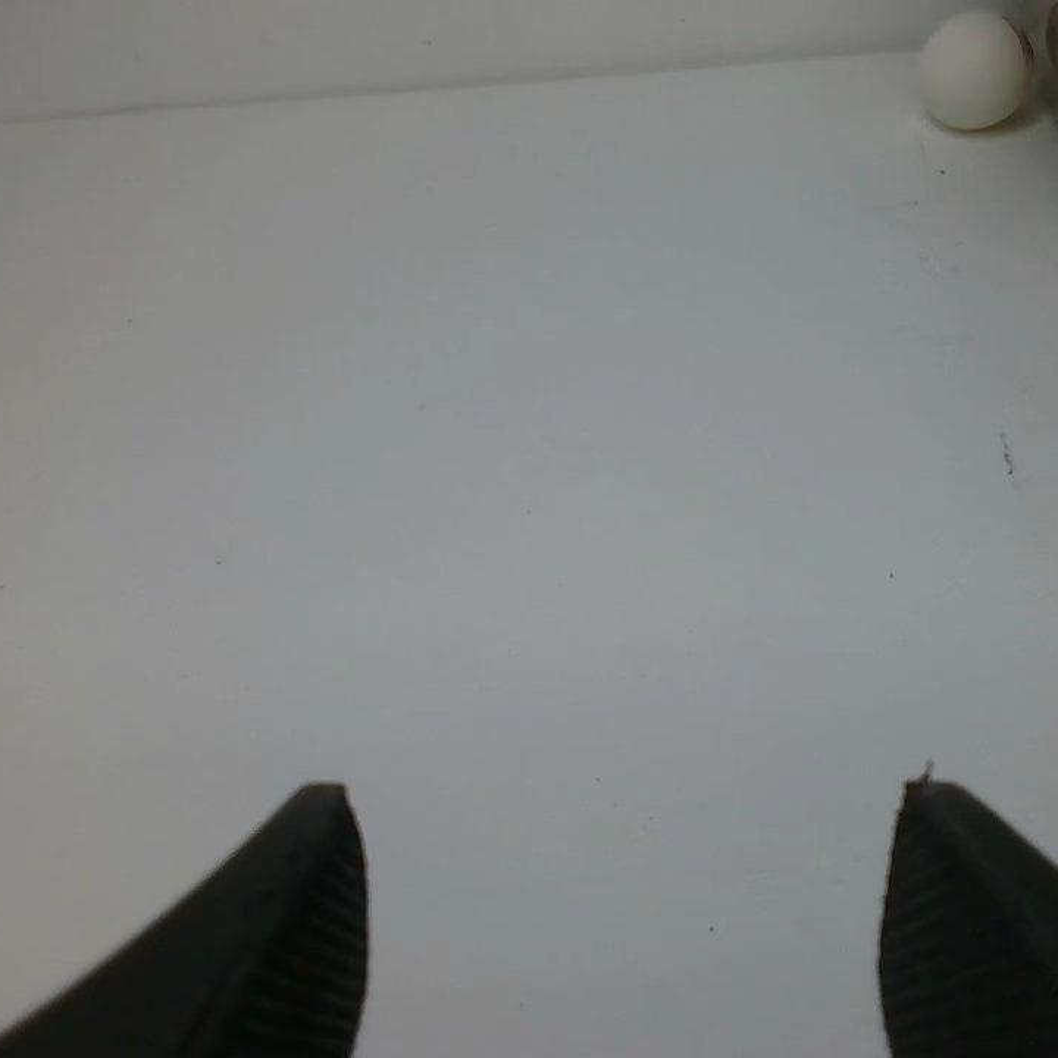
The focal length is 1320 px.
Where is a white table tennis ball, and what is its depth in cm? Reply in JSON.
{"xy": [979, 56], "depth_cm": 45.5}
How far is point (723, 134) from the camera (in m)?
0.492
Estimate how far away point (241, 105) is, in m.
0.542
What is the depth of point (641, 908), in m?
0.257
